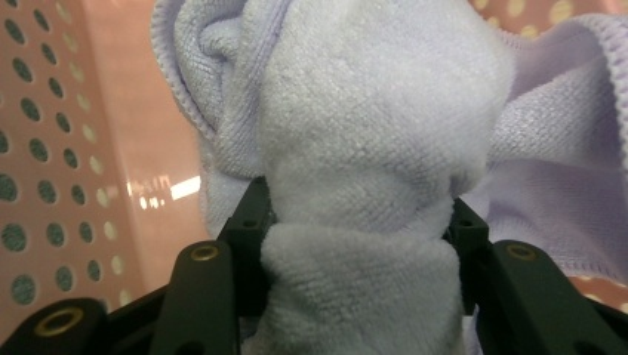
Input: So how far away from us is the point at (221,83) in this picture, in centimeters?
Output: 9.4 centimeters.
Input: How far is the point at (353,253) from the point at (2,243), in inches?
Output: 4.0 inches.
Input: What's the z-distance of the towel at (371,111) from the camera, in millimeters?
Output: 68 millimeters.
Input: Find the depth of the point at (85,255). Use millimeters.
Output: 123 millimeters.
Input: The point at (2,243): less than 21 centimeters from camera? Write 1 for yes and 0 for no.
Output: 1
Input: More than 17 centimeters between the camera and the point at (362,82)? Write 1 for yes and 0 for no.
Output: 0
